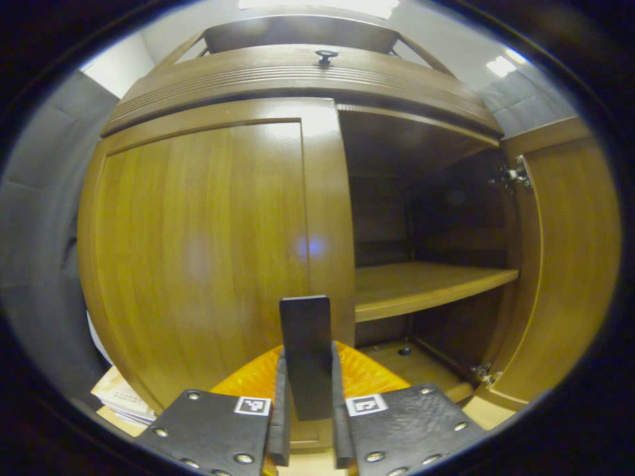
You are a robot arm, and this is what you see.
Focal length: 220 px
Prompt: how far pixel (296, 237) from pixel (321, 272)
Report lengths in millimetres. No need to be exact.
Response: Straight-line distance, pixel (296, 237) to pixel (321, 272): 37 mm.

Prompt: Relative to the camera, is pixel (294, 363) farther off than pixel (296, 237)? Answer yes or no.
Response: No

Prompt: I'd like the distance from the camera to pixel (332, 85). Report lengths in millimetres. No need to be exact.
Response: Pixel (332, 85) sits 179 mm from the camera.

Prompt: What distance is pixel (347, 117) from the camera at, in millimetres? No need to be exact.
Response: The picture puts pixel (347, 117) at a depth of 208 mm.

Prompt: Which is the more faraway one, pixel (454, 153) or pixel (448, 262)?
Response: Of pixel (454, 153) and pixel (448, 262), the more remote from the camera is pixel (448, 262).

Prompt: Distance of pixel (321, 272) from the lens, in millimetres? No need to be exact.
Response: The distance between the lens and pixel (321, 272) is 165 mm.

